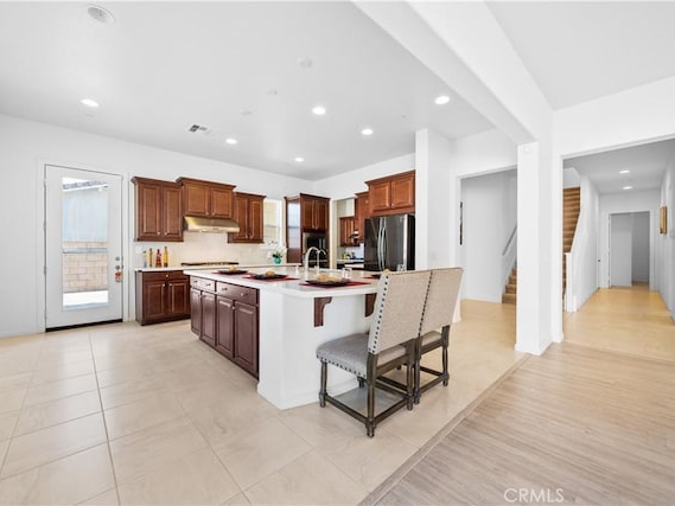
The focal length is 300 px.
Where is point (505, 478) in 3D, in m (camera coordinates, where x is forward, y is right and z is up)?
(1.49, 0.83, -1.11)

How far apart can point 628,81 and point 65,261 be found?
23.0ft

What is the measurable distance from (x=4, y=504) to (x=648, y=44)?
5.08 metres

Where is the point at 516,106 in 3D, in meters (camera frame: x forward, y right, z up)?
(2.65, 1.57, 1.29)

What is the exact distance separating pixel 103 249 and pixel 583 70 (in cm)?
623

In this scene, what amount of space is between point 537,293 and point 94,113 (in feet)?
18.3

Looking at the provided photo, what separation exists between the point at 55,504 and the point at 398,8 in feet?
8.90

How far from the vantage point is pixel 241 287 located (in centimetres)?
260

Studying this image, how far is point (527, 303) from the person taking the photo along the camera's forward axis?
10.9 ft

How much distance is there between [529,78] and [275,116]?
2780 mm

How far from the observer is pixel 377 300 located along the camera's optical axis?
69.7 inches

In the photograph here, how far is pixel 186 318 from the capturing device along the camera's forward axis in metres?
4.78

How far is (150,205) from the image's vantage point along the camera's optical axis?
467cm

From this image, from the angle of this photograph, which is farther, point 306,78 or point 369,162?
point 369,162

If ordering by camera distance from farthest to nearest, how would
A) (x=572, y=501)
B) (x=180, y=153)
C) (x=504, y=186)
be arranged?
(x=504, y=186) > (x=180, y=153) > (x=572, y=501)

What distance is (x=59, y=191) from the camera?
4111 millimetres

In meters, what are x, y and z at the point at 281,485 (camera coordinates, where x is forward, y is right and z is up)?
(1.42, -0.27, -1.10)

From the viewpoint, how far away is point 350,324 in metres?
2.41

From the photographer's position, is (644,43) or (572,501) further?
(644,43)

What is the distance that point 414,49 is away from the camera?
66.9 inches

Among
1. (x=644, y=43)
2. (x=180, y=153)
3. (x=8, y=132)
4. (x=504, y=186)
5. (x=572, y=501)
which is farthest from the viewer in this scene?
(x=504, y=186)

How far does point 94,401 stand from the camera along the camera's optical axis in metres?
2.19

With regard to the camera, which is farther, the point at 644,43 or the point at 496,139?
the point at 496,139
